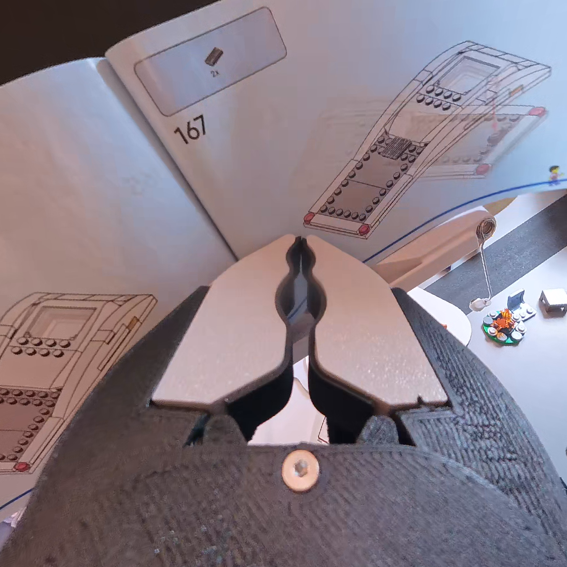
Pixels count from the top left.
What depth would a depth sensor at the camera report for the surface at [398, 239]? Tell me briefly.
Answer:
It's about 152 millimeters away.
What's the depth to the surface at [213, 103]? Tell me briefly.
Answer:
Roughly 106 millimeters.
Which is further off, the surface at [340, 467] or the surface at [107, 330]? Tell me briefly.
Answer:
the surface at [107, 330]
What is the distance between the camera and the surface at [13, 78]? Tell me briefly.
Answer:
The camera is 93 millimeters from the surface at [13, 78].
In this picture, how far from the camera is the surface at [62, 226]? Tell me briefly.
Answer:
Estimated at 103 millimeters.
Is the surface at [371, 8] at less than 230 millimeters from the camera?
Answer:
Yes.
